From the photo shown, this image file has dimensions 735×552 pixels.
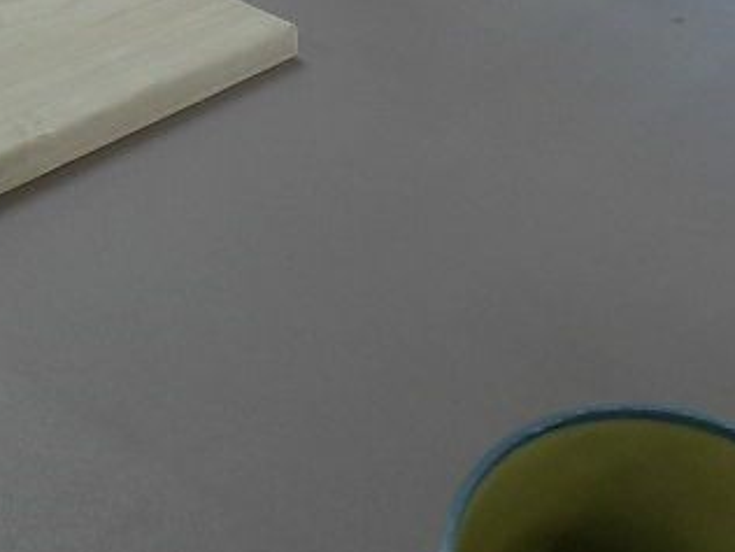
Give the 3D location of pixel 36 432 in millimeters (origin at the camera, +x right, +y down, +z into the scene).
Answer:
(-99, 47, 338)

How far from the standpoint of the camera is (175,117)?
486mm

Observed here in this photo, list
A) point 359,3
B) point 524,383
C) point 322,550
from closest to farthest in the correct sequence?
1. point 322,550
2. point 524,383
3. point 359,3

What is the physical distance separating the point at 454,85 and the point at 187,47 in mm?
125

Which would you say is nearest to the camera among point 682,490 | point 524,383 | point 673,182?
point 682,490

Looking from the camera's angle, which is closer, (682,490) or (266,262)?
(682,490)

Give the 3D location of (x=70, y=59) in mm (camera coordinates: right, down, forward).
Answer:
(-127, -94, 488)

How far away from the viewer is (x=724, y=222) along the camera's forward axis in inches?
17.38

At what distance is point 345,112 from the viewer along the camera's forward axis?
19.57 inches

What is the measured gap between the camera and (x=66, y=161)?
0.453m

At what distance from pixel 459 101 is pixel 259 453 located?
9.29 inches

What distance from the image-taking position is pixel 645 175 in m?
0.467

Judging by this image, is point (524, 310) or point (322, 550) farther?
point (524, 310)

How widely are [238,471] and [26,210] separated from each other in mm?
158

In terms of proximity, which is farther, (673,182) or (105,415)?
(673,182)

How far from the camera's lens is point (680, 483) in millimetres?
220

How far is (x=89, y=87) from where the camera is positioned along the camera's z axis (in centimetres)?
46.8

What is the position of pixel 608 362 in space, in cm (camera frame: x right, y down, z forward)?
(8.4, 3.0, 37.0)

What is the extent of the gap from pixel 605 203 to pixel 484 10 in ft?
0.609

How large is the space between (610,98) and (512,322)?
182 millimetres

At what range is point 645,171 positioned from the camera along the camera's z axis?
18.51 inches

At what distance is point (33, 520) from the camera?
1.022ft

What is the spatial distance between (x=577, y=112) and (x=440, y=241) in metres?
0.128
